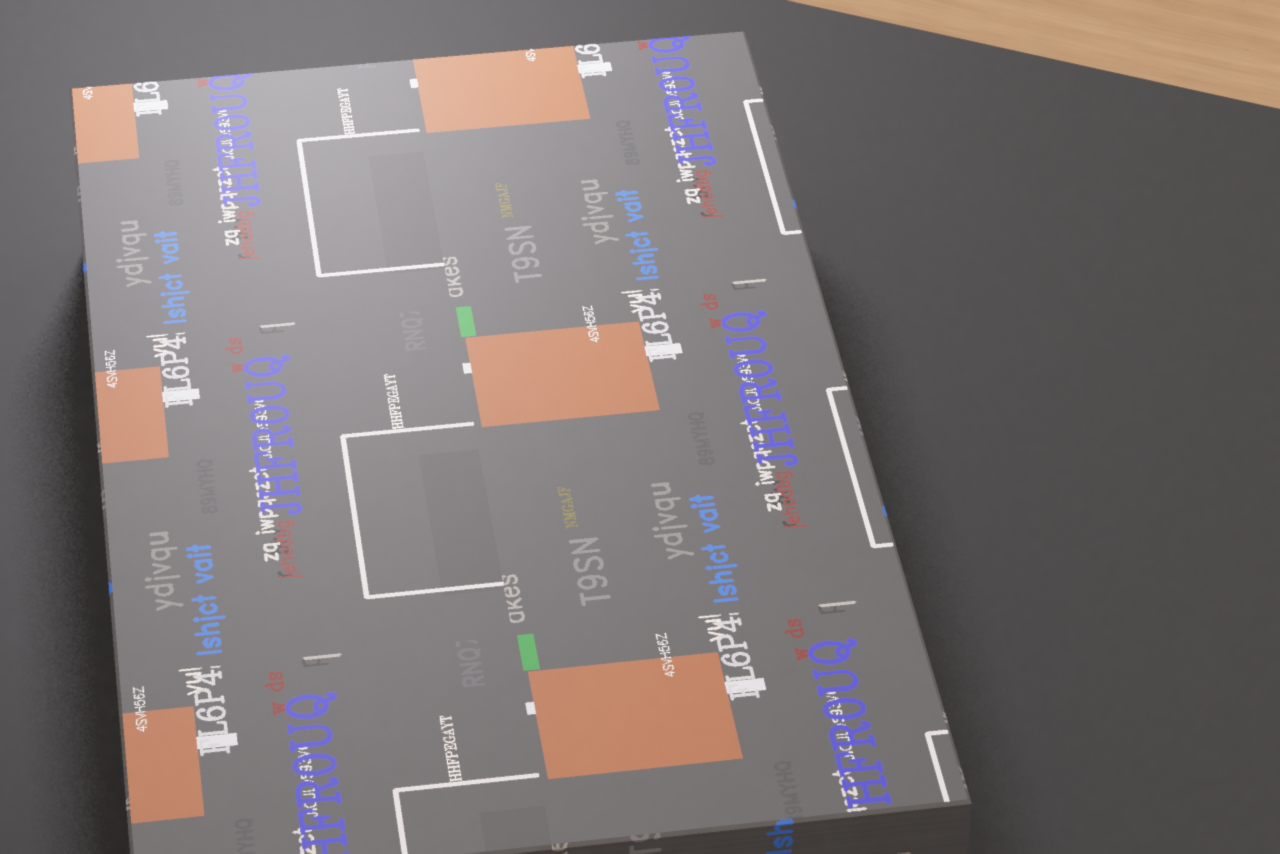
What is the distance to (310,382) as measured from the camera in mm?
1017

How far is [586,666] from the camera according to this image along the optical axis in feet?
3.089

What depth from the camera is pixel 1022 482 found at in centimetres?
107.2

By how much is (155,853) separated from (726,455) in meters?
0.184

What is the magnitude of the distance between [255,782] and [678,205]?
0.757 ft

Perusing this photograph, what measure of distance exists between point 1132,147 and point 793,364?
20.0 centimetres

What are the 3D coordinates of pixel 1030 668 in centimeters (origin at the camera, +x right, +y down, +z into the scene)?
(9.7, 6.0, 101.9)

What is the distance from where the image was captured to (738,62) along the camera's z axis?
1.119 meters

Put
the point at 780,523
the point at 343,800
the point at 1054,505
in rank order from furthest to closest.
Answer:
the point at 1054,505
the point at 780,523
the point at 343,800

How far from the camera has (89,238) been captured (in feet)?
3.477

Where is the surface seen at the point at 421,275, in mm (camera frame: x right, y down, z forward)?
(-56, -39, 1049)

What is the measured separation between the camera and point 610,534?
3.200 feet

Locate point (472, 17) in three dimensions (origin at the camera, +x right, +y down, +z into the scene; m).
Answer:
(-0.050, -0.123, 1.228)

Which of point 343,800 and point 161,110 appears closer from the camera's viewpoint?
point 343,800

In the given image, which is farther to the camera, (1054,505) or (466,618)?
(1054,505)

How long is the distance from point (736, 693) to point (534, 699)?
1.82 inches

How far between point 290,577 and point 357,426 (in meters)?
0.056

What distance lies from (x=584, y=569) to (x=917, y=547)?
121 millimetres

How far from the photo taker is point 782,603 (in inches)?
37.70

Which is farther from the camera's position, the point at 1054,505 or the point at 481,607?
the point at 1054,505

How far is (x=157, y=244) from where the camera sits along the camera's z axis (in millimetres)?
1058

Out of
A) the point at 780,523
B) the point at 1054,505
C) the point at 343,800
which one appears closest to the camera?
the point at 343,800

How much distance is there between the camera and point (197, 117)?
1.099 m
